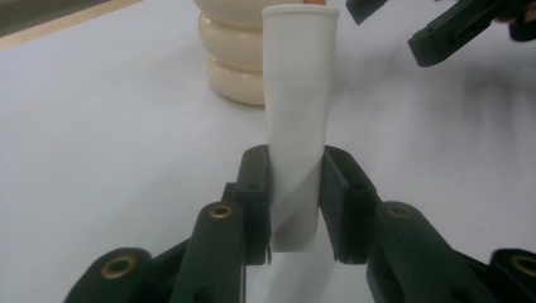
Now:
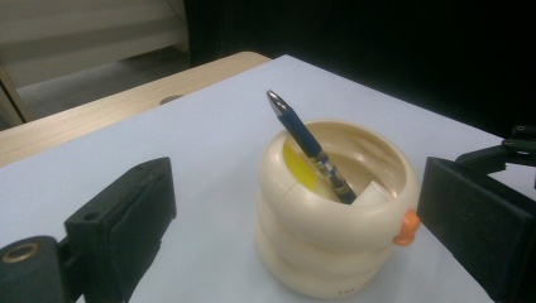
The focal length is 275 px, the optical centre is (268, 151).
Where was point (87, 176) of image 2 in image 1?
[47, 62]
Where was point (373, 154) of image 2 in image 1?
out of view
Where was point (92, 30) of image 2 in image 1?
out of view
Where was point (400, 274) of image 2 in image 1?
[339, 90]
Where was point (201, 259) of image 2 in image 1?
[161, 99]
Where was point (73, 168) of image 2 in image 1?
[32, 59]
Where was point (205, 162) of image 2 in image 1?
[160, 43]
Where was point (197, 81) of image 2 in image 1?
out of view
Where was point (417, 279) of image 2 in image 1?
[354, 91]
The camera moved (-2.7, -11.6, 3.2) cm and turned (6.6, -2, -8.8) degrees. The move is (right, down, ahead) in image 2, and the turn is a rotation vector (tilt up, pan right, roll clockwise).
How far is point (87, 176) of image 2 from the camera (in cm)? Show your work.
Same point in image 1: (47, 62)
Lens distortion: small
Without the rotation = (47, 62) rotated by (-6.6, 2, 8.8) degrees = (82, 68)
Parallax in y = 68 − 176 = -108 px
Pixels from centre = 68 − 151 = -83 px
Depth = (focal length × move down − pixels from centre × move ahead) ÷ parallax = (275 × (-11.6) − (-83) × 3.2) ÷ (-108) = (-3190 − (-265.6)) ÷ (-108) = -2924.4 ÷ (-108) = 27.1 cm
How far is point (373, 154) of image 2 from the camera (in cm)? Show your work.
Same point in image 1: out of view, so can't triangulate
Depth ≈ 20.5 cm
